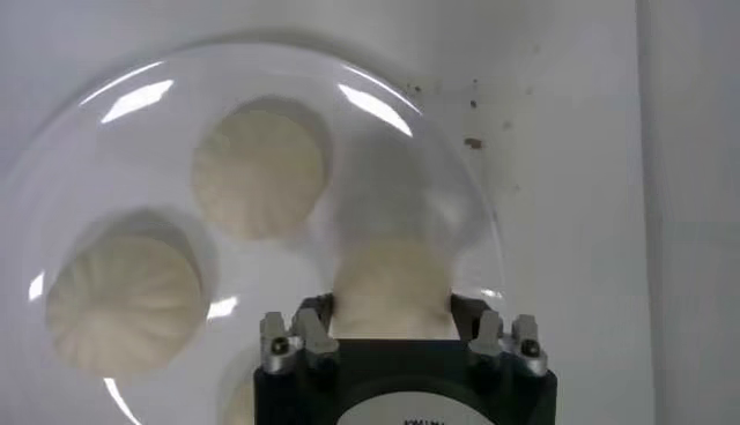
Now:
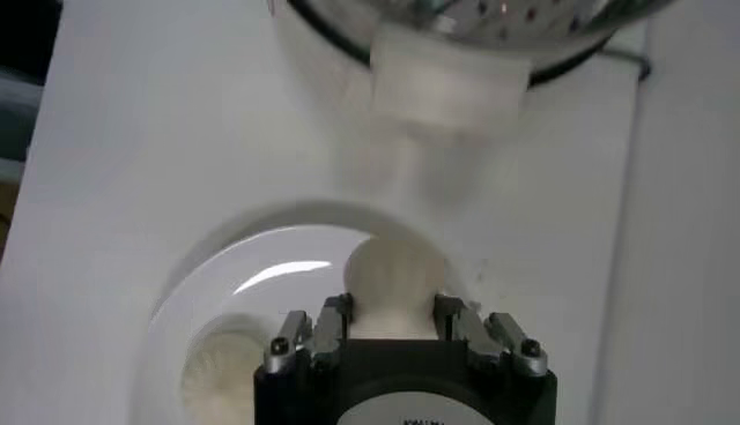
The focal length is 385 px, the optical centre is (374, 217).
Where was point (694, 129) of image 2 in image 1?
out of view
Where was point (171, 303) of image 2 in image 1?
[11, 206]
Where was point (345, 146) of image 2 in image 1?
out of view
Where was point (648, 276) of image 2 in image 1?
[683, 72]
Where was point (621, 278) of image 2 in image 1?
[650, 80]
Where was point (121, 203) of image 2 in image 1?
out of view
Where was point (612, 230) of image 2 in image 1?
[627, 18]
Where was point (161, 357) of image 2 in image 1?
[18, 294]
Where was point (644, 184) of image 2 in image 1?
out of view
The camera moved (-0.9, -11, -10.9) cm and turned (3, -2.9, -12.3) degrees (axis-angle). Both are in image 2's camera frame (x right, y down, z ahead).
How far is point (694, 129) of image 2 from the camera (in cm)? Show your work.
In image 1: out of view, so can't triangulate
Estimated depth ≈ 43.2 cm
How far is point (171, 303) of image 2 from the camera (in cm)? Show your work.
In image 1: (11, 206)
Lens distortion: small
Without the rotation = (11, 206) rotated by (-3, 2.9, 12.3) degrees = (56, 155)
Shift in y = 155 − 303 = -148 px
Pixels from centre = 155 − 217 = -62 px
Depth = (focal length × move down − pixels from centre × move ahead) / shift = (385 × (-11) − (-62) × (-10.9)) / (-148) = (-4235 − 675.8) / (-148) = -4910.8 / (-148) = 33.2 cm
